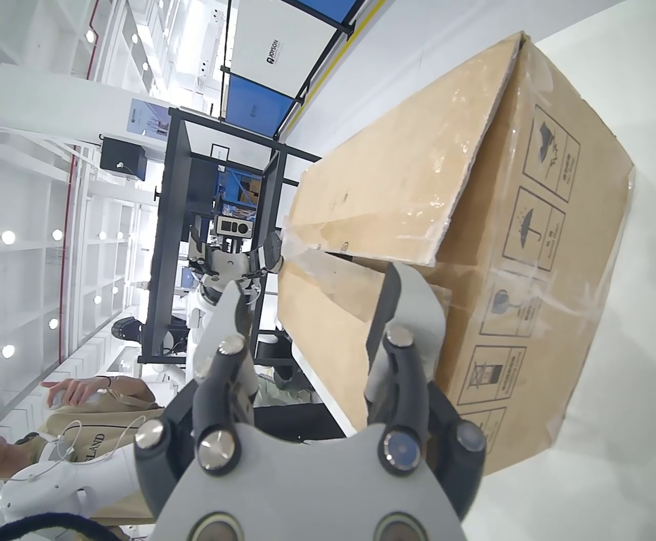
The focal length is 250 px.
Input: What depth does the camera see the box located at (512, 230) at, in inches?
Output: 4.4 inches
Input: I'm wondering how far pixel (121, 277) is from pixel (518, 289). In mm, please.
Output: 6342 millimeters
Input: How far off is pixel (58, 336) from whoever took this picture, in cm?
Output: 409.8 centimeters
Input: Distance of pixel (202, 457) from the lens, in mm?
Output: 53 millimeters
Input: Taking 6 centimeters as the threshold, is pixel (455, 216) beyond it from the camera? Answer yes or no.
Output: yes
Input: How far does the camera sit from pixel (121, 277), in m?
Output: 4.928 meters
